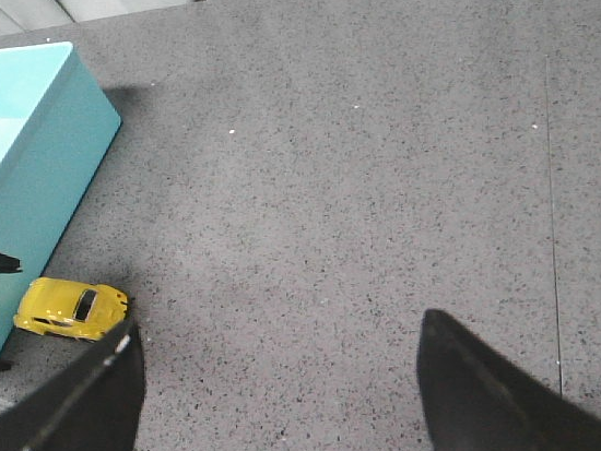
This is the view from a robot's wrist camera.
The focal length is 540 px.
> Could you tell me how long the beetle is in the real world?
9.6 cm
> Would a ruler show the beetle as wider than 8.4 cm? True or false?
false
